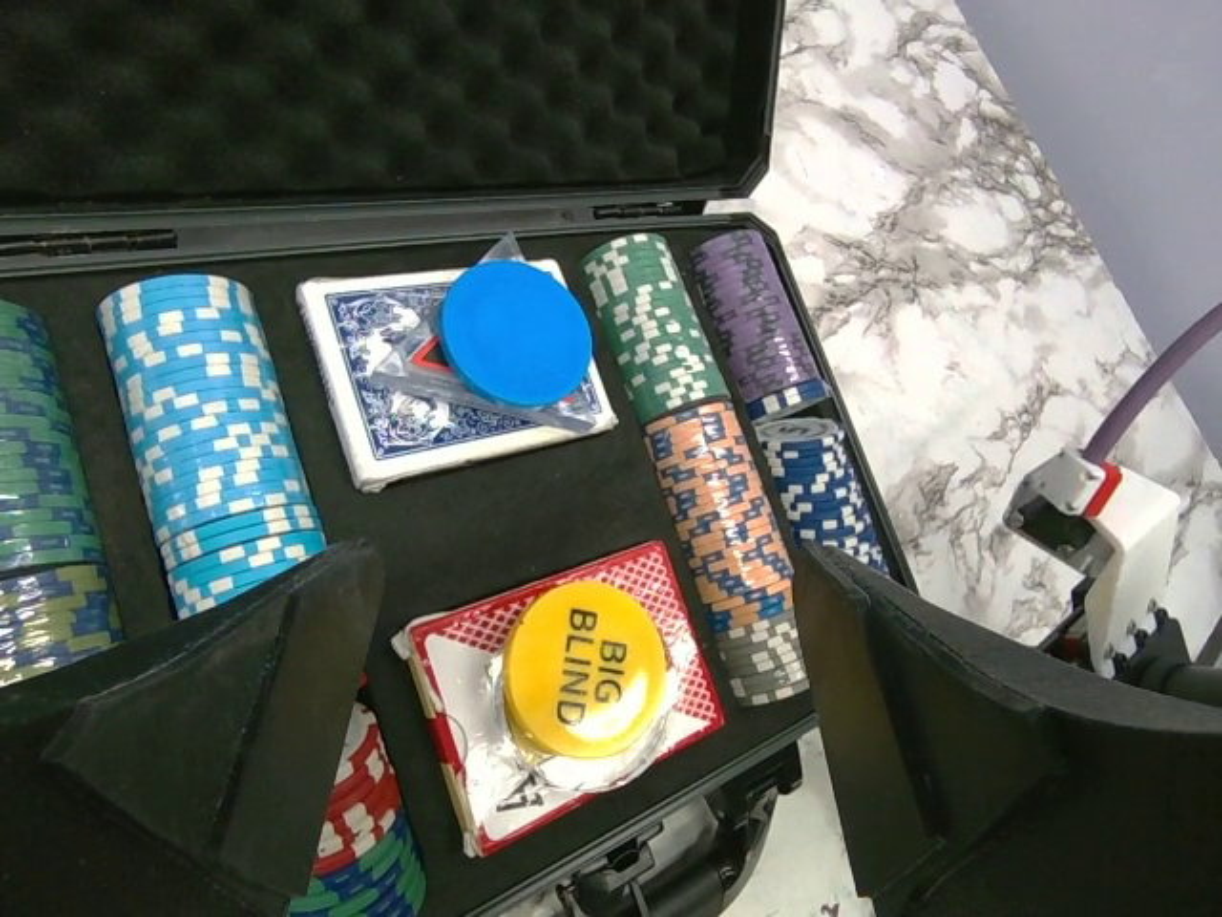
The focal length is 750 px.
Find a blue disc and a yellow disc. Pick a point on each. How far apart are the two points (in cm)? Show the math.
Blue disc: pixel (516, 329), depth: about 23.4 cm
Yellow disc: pixel (587, 650), depth: about 21.5 cm
Offset in the image plane: about 9.8 cm
Depth offset = 23.4 - 21.5 = 1.9 cm
Straight-line distance = sqrt(offset in the image plane^2 + depth offset^2) = sqrt(9.8^2 + 1.9^2) = 10.0 cm
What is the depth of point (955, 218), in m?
0.512
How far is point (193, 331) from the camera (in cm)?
19.5
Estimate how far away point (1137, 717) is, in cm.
6.2
